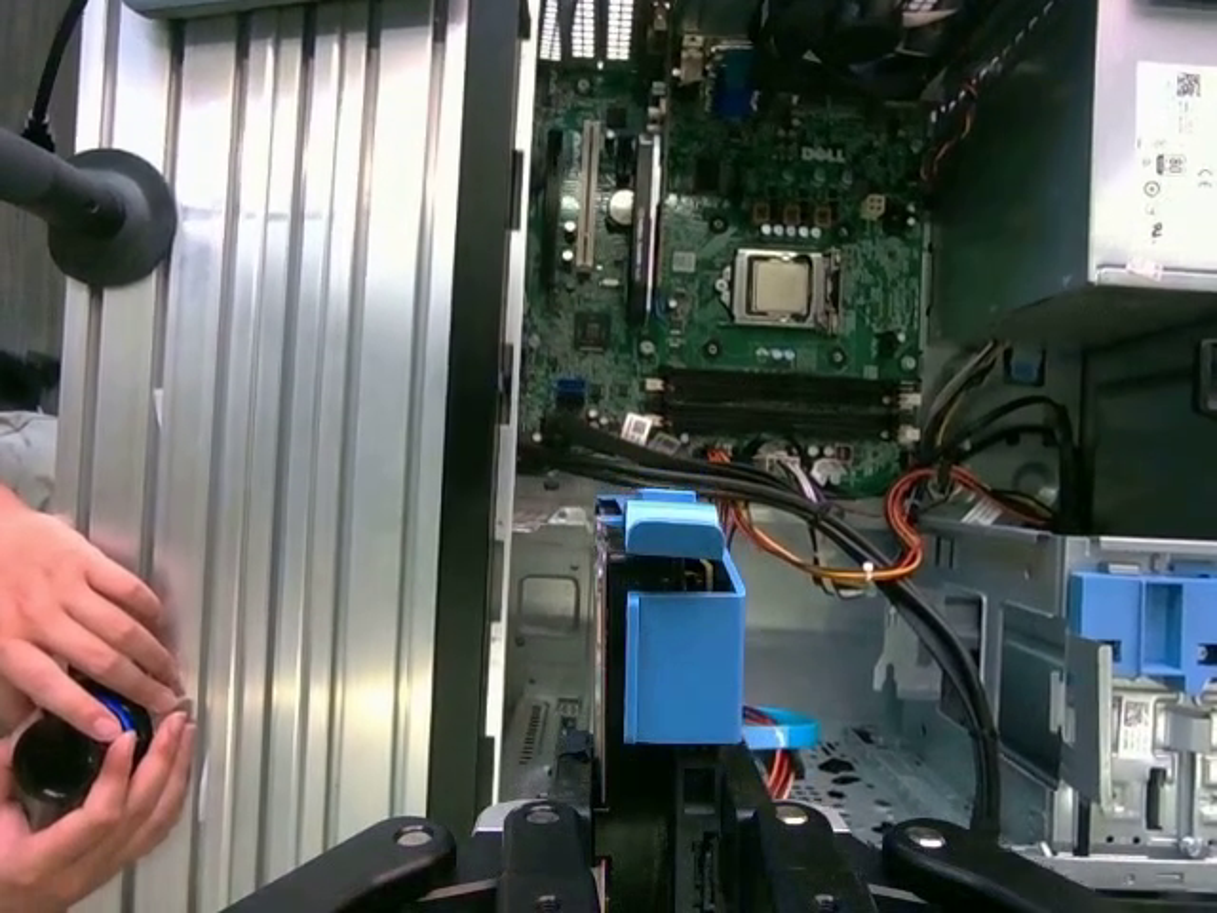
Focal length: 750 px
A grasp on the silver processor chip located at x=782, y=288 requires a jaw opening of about 2.4 inches.
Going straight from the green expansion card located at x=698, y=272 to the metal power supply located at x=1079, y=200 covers 7.7 inches.
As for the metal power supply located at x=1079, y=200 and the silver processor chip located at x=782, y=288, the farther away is the silver processor chip.
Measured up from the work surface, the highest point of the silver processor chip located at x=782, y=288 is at 0.8 inches.
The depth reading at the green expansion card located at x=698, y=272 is 17.5 inches.
